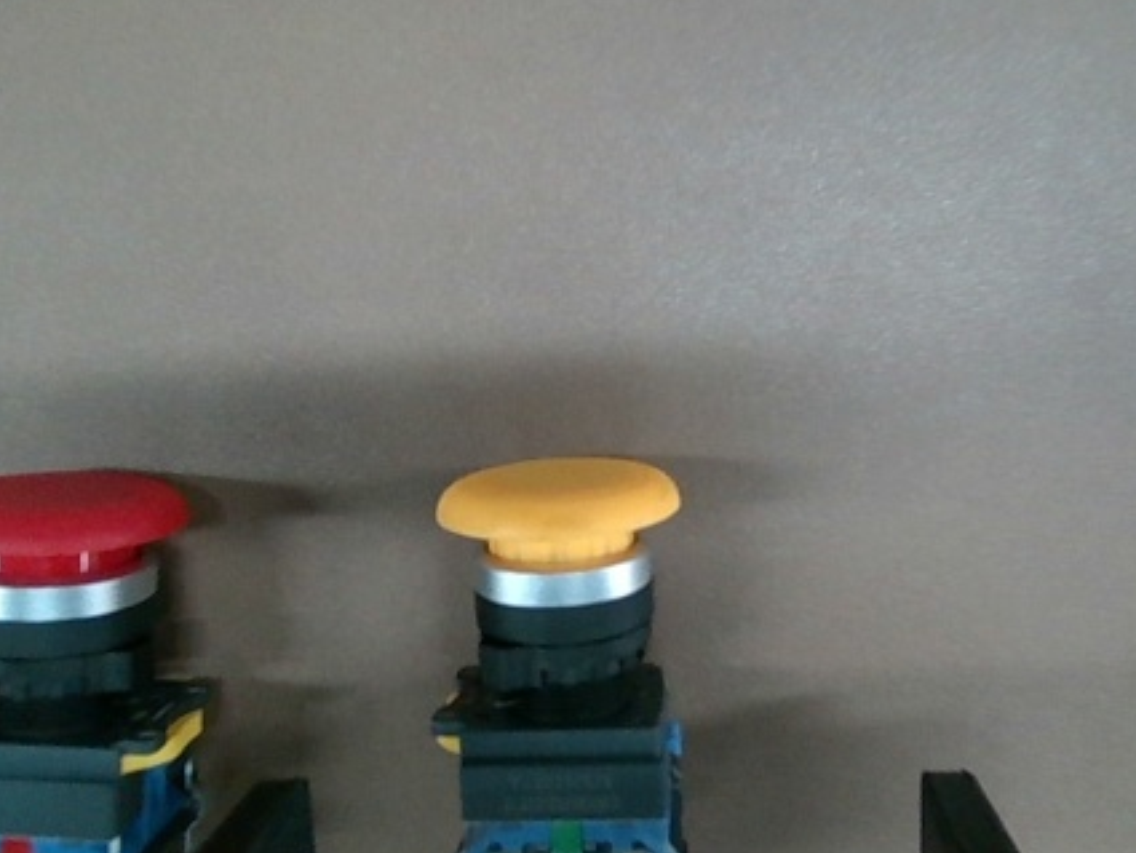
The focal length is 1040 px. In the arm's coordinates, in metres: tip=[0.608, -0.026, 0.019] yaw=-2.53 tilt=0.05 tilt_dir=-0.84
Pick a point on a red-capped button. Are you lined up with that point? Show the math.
Red-capped button: at (28, 528)
Where the gripper would land: (616, 795)
Offset right in the image ~ -0.089 m
Offset up in the image ~ 0.045 m
Image right, in the arm's axes = (cos(yaw), sin(yaw)) = (cos(-2.53), sin(-2.53)) = (-0.819, -0.574)
Image up, in the arm's axes = (-sin(yaw), cos(yaw)) = (0.574, -0.819)
Move = offset right * image right + offset up * image up = -0.089 * (-0.819, -0.574) + 0.045 * (0.574, -0.819) = (0.099, 0.014) m
Target = tip + move = (0.608, -0.026) + (0.099, 0.014) = (0.707, -0.012) m
Distance to move = sqrt(0.099**2 + 0.014**2) = 0.100 m
Lined up (within 0.02 m)? 0.100 >= 0.02, so no
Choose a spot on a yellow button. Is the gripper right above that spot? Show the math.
Yellow button: at (551, 514)
Where the gripper would land: (616, 795)
Offset right in the image ~ -0.009 m
Offset up in the image ~ 0.046 m
Image right, in the arm's axes = (cos(yaw), sin(yaw)) = (cos(-2.53), sin(-2.53)) = (-0.819, -0.574)
Image up, in the arm's axes = (-sin(yaw), cos(yaw)) = (0.574, -0.819)
Move = offset right * image right + offset up * image up = -0.009 * (-0.819, -0.574) + 0.046 * (0.574, -0.819) = (0.034, -0.033) m
Target = tip + move = (0.608, -0.026) + (0.034, -0.033) = (0.642, -0.059) m
Distance to move = sqrt(0.034**2 + (-0.033)**2) = 0.047 m
Lined up (within 0.02 m)? 0.047 >= 0.02, so no
